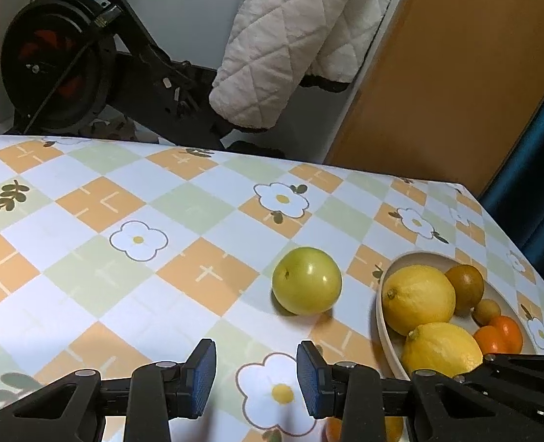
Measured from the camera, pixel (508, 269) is 43.2 centimetres away.
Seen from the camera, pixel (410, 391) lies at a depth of 9.2 centimetres.
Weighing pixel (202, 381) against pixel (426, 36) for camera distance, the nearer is pixel (202, 381).
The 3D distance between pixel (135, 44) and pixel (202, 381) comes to 98.8 centimetres.
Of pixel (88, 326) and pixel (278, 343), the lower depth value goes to pixel (88, 326).
